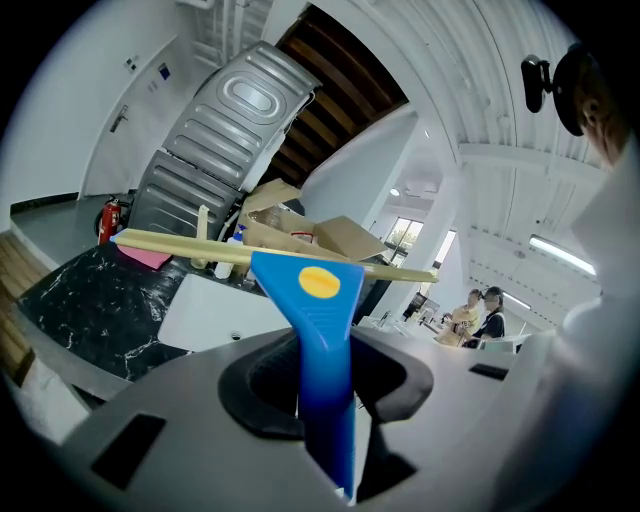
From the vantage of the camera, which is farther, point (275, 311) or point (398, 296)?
point (398, 296)

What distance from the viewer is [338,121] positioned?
4.340ft

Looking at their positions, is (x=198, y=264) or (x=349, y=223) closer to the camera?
(x=198, y=264)

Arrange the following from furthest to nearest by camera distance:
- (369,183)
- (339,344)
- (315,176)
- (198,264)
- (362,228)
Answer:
(315,176) > (369,183) > (362,228) > (198,264) > (339,344)

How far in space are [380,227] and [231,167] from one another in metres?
6.31

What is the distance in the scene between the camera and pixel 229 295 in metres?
0.48

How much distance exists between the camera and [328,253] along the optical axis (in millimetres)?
705

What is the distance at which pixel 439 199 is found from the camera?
144.6 cm

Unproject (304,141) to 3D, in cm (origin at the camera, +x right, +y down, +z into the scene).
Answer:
(-20.3, -145.4, 165.5)

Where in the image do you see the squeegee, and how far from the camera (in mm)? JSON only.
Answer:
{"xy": [318, 299], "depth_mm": 105}

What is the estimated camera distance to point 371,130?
1.50 metres

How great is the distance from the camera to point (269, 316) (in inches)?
21.70

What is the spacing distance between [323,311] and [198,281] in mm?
517

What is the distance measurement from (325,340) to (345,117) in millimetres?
2035

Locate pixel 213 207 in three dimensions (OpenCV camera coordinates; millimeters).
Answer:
(-536, -239, 645)

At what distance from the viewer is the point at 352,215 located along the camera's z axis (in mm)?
1196

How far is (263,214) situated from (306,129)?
1.47 meters

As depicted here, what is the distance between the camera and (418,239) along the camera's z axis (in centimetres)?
150.7
